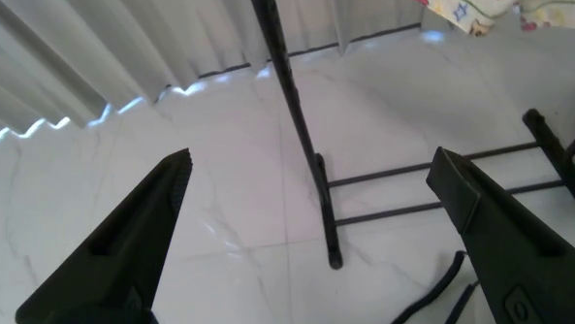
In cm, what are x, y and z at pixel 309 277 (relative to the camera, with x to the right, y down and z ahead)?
(6.4, 33.6, 91.3)

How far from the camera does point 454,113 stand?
1113mm

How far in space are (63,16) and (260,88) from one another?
75.8 centimetres

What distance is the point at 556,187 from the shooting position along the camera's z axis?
895mm

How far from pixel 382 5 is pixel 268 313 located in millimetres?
1228

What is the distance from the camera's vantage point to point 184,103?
1429 mm

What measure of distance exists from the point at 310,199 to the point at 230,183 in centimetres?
30.6

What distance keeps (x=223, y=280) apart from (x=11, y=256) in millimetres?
888

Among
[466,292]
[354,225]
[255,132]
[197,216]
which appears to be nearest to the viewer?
[466,292]

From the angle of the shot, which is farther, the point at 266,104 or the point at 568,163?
the point at 266,104

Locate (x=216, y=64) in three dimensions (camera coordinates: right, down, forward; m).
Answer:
(-0.323, -0.444, 1.447)

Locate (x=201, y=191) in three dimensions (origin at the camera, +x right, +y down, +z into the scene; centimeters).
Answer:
(-31.7, 10.9, 116.0)

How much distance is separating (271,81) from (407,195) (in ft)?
2.48

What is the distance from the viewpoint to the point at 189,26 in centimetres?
127.3

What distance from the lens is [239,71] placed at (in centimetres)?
146.4

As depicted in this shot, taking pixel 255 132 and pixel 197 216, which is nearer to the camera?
pixel 197 216

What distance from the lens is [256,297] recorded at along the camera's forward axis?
2.997 ft

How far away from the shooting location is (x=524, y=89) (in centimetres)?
109.8

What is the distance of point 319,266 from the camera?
925 mm

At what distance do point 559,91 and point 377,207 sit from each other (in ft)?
2.43

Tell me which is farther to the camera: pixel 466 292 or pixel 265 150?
pixel 265 150

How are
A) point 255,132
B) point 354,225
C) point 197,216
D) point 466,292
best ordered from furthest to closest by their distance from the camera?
point 255,132 > point 197,216 > point 354,225 > point 466,292

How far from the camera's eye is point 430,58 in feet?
4.18
